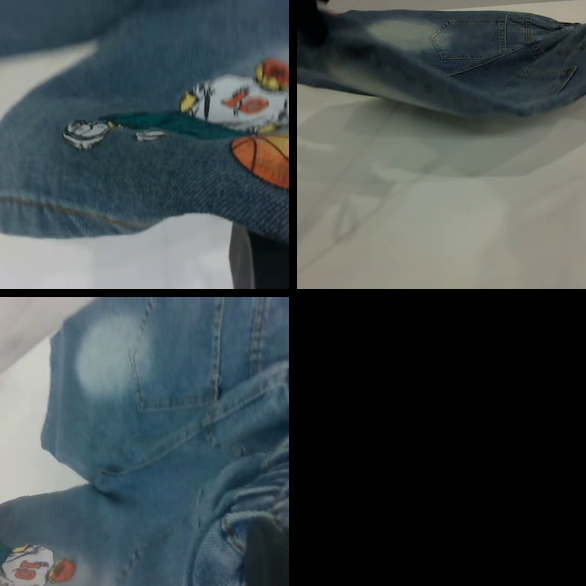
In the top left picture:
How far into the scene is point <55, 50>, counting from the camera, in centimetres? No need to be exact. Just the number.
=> 31
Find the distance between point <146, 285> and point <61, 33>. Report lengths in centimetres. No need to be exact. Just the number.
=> 22
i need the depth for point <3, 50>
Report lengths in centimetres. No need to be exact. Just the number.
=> 30
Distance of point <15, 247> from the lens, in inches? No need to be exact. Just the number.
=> 12
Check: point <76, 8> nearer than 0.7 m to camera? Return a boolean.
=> True
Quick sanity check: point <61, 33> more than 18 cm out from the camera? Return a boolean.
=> True
